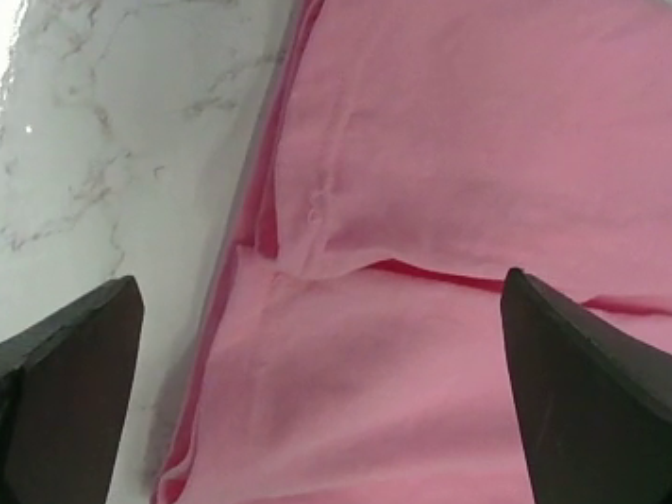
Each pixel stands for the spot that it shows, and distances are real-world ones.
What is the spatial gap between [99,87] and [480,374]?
0.180 metres

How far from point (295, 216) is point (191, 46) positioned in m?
0.065

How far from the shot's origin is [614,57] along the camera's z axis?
268mm

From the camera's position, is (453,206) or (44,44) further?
(453,206)

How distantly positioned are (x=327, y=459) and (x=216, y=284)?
8.5 cm

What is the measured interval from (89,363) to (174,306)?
5.44 inches

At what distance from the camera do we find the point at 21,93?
21.9 cm

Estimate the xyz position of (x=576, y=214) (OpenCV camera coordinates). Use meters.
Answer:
(0.093, -0.015, 0.286)

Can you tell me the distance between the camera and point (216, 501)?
0.277 metres

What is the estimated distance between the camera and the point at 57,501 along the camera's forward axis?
105 millimetres

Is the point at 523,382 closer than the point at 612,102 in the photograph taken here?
Yes

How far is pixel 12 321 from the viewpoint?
24.2 centimetres

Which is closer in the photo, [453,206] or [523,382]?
[523,382]

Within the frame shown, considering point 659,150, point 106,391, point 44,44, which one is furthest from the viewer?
point 659,150

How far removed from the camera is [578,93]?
0.269 meters

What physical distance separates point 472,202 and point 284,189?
0.239 ft

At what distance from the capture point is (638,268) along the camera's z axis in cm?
30.2

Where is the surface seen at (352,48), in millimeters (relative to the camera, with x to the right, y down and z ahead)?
(5, -67, 238)

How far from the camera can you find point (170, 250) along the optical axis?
24.8 cm

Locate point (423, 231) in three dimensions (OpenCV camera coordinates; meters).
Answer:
(0.032, -0.008, 0.271)

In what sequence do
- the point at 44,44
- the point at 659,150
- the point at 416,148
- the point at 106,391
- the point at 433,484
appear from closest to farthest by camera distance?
the point at 106,391
the point at 44,44
the point at 416,148
the point at 659,150
the point at 433,484

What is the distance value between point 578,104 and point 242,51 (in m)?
0.126

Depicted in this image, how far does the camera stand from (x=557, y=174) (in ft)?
0.912
